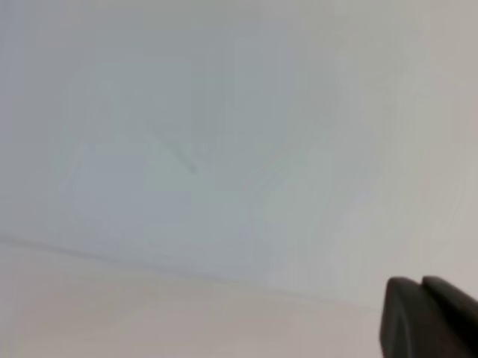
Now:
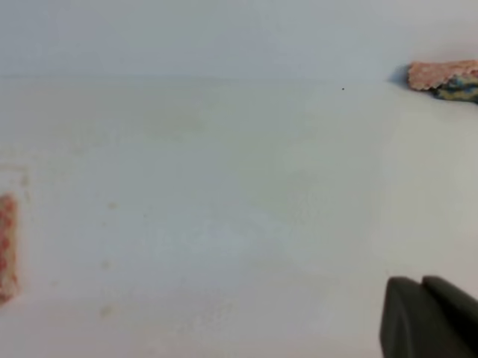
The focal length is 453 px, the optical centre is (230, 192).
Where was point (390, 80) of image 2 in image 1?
out of view
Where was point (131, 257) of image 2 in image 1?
out of view
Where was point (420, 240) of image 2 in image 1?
out of view
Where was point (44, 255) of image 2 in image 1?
out of view
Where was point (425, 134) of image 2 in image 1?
out of view
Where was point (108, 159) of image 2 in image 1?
out of view
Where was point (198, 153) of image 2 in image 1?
out of view
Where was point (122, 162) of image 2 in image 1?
out of view
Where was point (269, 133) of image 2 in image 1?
out of view
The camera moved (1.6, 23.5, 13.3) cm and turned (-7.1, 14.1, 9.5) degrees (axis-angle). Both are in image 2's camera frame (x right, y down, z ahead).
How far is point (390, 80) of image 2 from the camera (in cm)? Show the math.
Same point in image 1: out of view, so can't triangulate
Depth by eye ≈ 26.9 cm
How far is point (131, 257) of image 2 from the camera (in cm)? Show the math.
Same point in image 1: out of view, so can't triangulate
Depth by eye ≈ 16.1 cm
